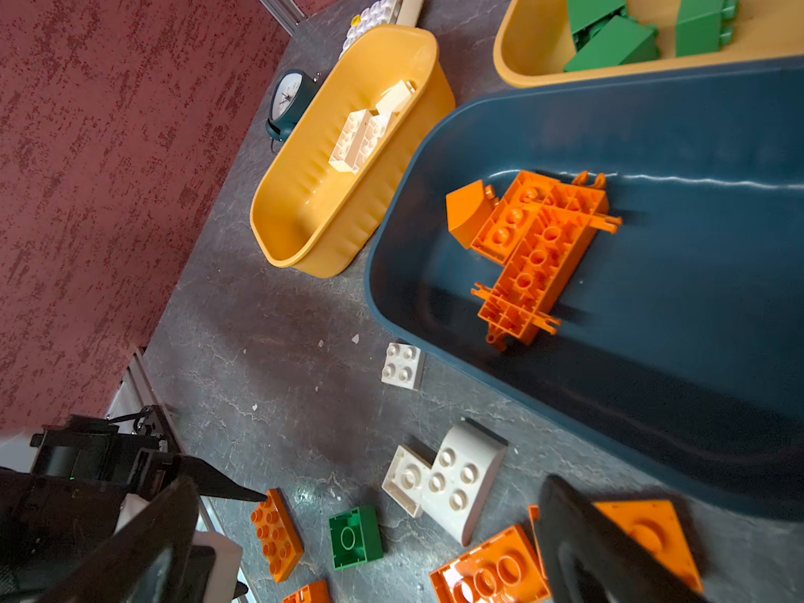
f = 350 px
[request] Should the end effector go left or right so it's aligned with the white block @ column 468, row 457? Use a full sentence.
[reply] Relative to the gripper, the white block @ column 468, row 457 is on the right.
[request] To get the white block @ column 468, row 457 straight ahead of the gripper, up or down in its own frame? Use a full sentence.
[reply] For pointing at the white block @ column 468, row 457, the required vertical shift in the gripper's frame is down.
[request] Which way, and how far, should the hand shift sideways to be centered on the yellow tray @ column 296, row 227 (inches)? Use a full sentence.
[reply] The left/right gap between the gripper fingers and the yellow tray @ column 296, row 227 measures 3.4 inches left.
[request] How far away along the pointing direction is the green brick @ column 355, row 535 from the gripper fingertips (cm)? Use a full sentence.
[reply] Depth-wise, along the approach, the green brick @ column 355, row 535 lies in front of the fingers by 9.1 centimeters.
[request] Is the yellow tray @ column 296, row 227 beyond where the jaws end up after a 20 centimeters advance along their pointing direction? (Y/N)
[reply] Y
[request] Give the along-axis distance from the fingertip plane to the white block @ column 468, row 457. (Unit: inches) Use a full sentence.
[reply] The gripper's remaining advance to be level with the white block @ column 468, row 457 is 3.6 inches.
